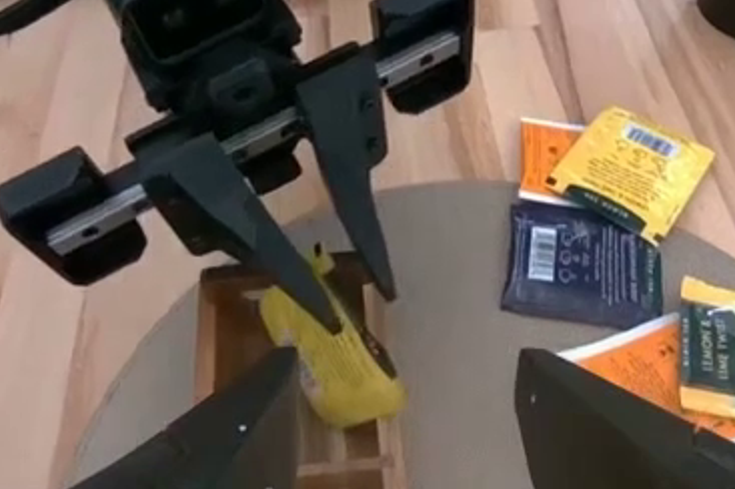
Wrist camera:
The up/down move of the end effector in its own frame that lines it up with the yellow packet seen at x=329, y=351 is 6.1 cm down.
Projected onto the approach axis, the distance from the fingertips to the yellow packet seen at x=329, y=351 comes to 12.1 cm.
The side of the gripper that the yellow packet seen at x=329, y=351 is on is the left.
